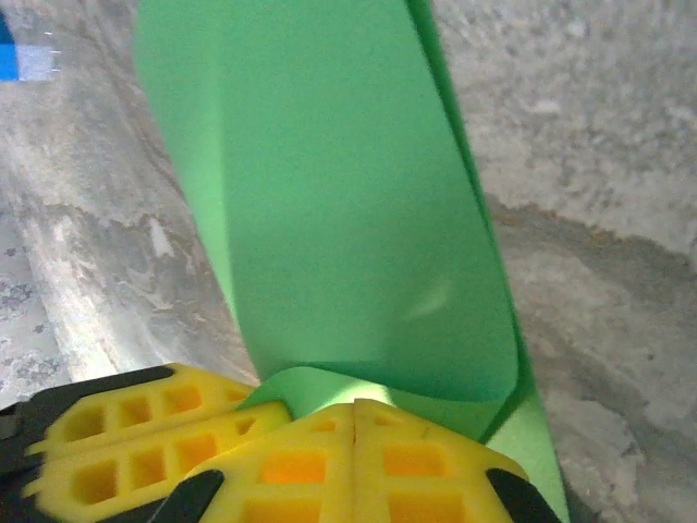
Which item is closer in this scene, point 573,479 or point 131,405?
point 573,479

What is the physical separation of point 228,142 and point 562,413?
3.96 inches

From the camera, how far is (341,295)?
0.10 metres

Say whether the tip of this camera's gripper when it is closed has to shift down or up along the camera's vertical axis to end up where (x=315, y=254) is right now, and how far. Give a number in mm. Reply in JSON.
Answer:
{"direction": "up", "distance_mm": 37}

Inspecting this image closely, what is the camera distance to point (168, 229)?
0.17 m

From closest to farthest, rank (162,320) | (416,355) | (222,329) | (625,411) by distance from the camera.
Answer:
1. (625,411)
2. (416,355)
3. (222,329)
4. (162,320)

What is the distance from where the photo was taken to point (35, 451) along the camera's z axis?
10.7cm

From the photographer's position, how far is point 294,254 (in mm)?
108

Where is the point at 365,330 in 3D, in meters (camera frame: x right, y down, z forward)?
(0.003, 0.016, 0.097)

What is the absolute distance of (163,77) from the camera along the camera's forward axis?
5.20 inches

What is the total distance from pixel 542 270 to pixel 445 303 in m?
0.02

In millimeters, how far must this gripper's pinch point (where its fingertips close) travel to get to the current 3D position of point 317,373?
23

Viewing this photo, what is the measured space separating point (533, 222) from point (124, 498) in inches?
4.22

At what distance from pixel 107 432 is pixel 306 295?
0.07 m

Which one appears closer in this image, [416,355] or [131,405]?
[416,355]

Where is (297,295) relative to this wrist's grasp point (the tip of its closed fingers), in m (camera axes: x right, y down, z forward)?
(-0.015, -0.026, 0.020)

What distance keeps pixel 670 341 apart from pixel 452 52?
0.05 meters

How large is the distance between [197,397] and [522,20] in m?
0.13

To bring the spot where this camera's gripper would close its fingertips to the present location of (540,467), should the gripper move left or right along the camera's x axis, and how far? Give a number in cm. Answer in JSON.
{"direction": "right", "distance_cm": 3.2}

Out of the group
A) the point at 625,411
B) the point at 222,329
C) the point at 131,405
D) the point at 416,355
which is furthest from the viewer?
the point at 222,329

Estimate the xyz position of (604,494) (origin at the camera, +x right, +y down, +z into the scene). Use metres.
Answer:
(0.040, 0.037, 0.066)

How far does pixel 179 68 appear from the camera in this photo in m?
0.12

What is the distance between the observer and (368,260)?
0.295 feet

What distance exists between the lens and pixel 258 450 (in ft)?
0.23

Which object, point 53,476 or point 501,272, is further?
point 53,476

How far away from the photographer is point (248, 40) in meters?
0.10

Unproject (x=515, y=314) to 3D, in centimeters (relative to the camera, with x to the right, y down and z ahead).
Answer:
(2.7, 0.9, 6.9)
